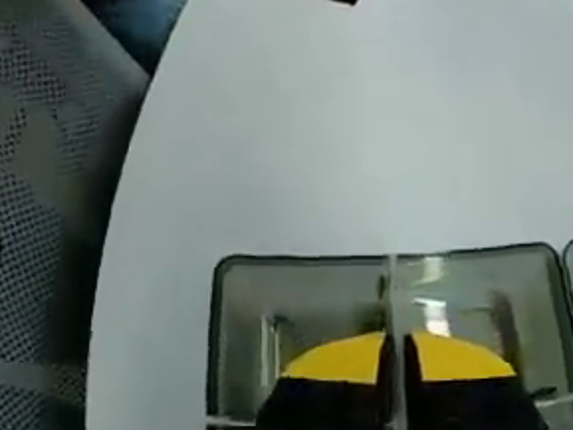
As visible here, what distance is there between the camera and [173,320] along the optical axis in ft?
0.59

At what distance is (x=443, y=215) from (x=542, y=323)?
0.235 feet

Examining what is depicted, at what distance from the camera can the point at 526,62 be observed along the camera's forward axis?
8.58 inches

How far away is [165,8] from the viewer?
0.58 meters

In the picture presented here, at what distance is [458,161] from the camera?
19.4 cm

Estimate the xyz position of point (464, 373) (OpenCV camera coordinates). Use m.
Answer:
(0.039, 0.039, 0.087)

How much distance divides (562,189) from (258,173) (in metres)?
0.15

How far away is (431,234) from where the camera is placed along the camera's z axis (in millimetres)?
180

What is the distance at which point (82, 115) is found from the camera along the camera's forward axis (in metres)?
0.22

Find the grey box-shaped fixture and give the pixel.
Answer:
[252, 320]

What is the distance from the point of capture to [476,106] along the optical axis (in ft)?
0.68

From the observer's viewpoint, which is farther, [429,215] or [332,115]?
[332,115]

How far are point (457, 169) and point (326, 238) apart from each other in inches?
2.89

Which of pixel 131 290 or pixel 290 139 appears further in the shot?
pixel 290 139

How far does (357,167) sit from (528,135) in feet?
0.31

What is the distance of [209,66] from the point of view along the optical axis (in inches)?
9.83

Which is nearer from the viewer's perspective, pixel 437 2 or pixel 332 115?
pixel 332 115

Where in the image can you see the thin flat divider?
[395,304]

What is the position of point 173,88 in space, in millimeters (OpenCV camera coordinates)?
(-73, -75, 245)
